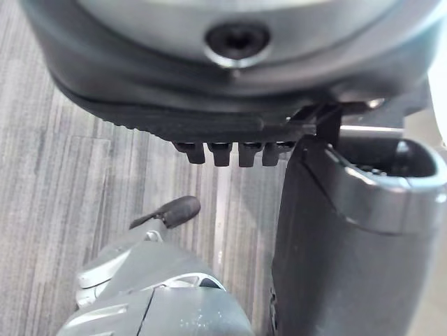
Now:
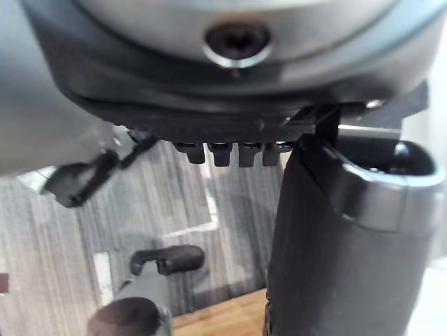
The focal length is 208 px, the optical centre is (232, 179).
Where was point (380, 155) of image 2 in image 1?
on the gripper
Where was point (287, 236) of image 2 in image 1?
on the gripper
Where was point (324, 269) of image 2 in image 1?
on the gripper
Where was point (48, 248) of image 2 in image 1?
[34, 307]
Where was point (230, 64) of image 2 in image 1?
moved
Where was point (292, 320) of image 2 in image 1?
on the gripper
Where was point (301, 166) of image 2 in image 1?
on the gripper
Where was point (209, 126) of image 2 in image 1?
on the gripper
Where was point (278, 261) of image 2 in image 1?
on the gripper
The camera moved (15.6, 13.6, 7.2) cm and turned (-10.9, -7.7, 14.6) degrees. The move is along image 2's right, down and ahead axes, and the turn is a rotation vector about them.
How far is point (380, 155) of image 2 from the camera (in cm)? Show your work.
Same point in image 1: it moves with the camera, so can't triangulate
Depth by eye ≈ 5.3 cm
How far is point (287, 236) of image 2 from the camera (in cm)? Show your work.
Same point in image 1: it moves with the camera, so can't triangulate
Depth by eye ≈ 6.4 cm
